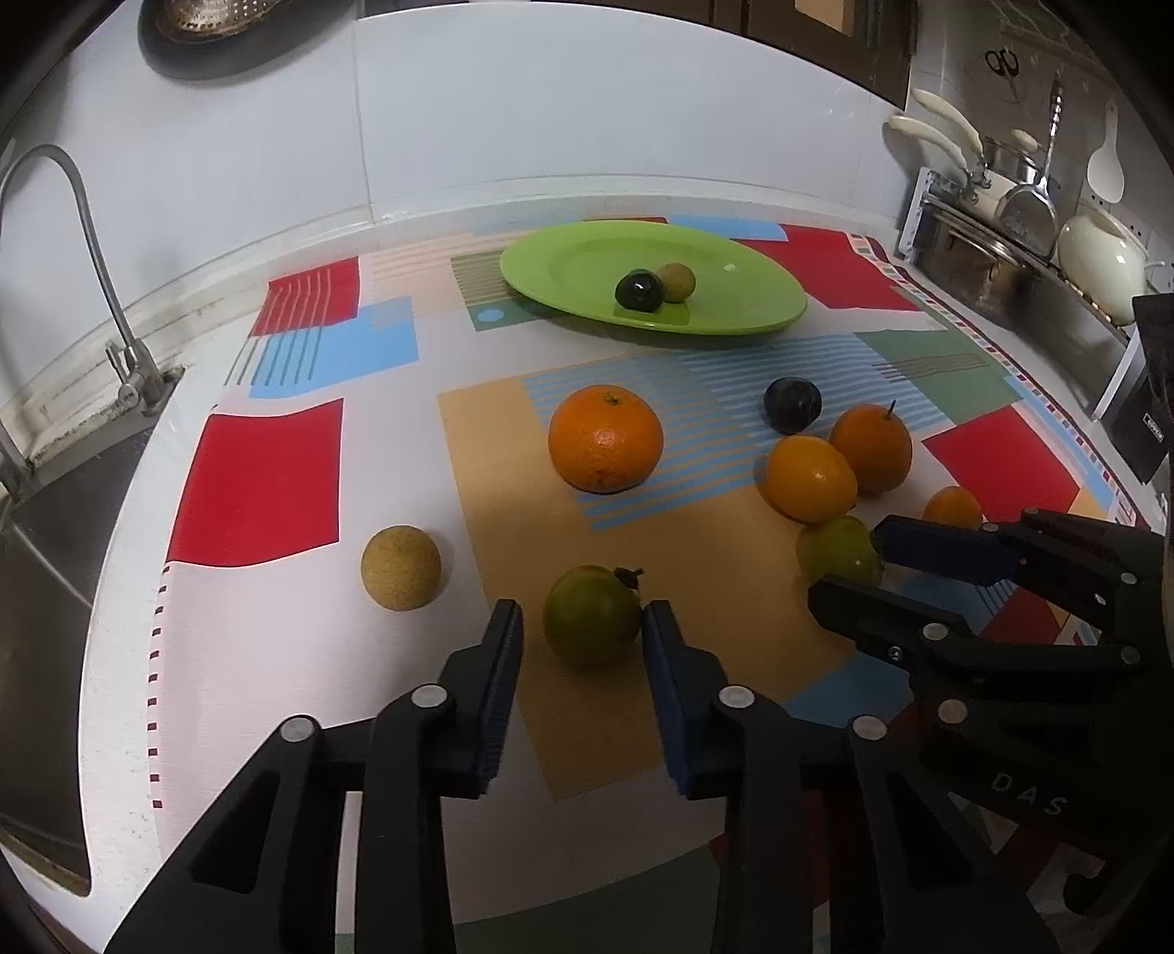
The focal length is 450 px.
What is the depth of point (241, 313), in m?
0.296
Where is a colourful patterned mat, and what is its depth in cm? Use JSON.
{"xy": [265, 478], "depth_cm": 16.5}
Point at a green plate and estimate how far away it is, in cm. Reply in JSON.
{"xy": [734, 309], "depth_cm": 26.3}
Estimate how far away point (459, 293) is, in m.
0.284
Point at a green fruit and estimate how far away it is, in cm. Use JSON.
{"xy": [591, 615], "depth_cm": 11.1}
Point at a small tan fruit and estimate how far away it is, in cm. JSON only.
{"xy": [676, 281], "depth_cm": 25.5}
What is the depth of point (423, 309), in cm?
27.0
